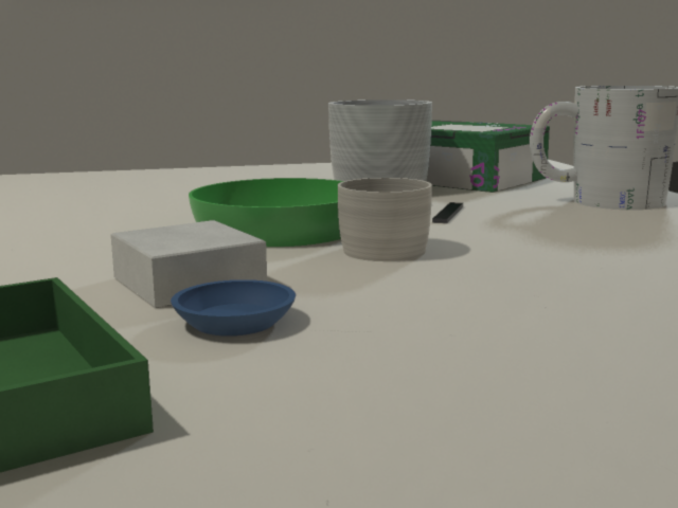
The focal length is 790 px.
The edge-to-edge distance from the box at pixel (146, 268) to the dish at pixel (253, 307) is 11 mm.
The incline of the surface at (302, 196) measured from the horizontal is 74°.
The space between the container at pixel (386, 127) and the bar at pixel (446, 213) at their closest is 44 mm.
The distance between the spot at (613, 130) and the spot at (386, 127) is 164 mm.
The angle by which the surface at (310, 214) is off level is 82°.
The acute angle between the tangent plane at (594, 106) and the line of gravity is 2°.
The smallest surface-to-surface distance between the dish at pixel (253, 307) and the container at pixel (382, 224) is 91 mm.
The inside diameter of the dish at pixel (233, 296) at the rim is 46 mm.
